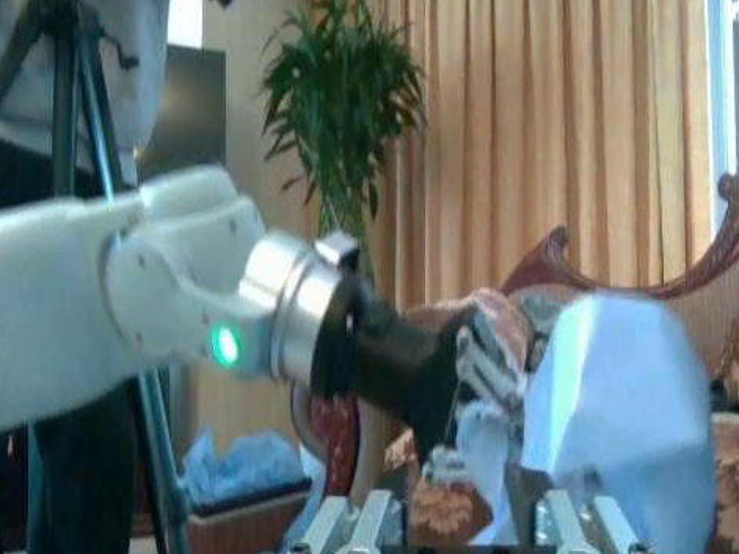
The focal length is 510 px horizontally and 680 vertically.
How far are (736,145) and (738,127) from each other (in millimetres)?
54

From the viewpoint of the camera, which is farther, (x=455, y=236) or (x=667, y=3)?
(x=455, y=236)

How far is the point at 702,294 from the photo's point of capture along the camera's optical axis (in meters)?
1.558

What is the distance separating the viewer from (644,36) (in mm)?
2265

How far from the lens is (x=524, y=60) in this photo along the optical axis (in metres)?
2.627

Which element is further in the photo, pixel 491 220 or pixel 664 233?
pixel 491 220

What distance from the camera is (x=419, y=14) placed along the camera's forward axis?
3066 mm

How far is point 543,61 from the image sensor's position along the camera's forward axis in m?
2.547

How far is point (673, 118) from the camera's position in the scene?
215.2cm

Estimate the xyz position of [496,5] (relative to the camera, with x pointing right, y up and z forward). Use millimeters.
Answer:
(685, 1086, 2737)

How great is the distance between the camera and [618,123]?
230.7 cm

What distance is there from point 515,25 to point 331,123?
109.2 cm

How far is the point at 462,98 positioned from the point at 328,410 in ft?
6.460

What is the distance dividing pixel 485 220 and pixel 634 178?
0.781 metres

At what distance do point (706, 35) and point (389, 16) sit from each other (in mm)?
1752

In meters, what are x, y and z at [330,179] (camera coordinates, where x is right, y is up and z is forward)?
(-0.168, 0.325, 2.359)

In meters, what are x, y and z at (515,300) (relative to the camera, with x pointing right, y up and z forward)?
(0.564, -0.068, 1.917)

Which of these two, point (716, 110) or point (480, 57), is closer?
point (716, 110)

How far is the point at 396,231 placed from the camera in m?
3.099

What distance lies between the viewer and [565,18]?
249.1 centimetres

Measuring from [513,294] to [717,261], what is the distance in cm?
70.1
